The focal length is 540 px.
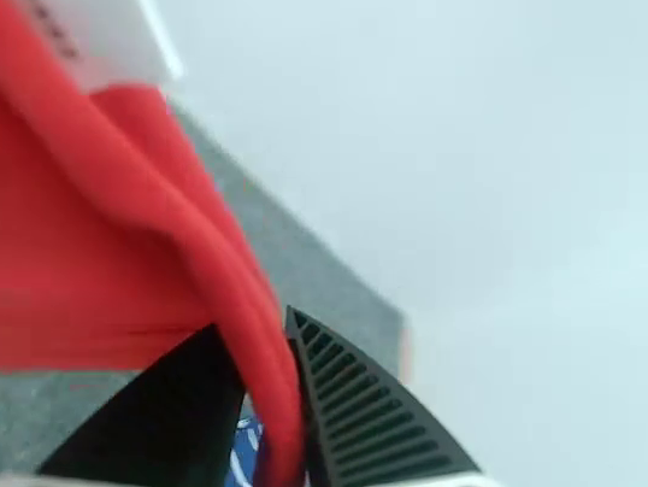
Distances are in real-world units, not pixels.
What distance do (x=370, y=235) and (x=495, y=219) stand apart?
0.145 metres

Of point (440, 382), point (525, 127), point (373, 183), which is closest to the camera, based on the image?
point (525, 127)

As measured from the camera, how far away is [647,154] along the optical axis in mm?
538

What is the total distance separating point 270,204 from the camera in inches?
25.29

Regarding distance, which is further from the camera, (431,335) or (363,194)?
(431,335)

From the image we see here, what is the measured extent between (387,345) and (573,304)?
232 mm

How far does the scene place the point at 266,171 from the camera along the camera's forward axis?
0.618 metres

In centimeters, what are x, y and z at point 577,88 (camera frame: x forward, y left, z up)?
(50.3, -23.3, 14.3)

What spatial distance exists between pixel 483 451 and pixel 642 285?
25.4cm

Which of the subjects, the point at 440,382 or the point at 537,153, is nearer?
the point at 537,153

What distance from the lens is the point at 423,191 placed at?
605 millimetres

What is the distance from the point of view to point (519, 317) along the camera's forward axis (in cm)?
67.1

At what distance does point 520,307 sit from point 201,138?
1.416 feet

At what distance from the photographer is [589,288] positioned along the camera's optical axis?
25.27 inches

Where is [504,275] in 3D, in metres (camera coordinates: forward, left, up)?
(0.675, -0.221, -0.039)

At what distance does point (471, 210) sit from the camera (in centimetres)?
61.2

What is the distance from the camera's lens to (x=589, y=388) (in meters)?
0.589
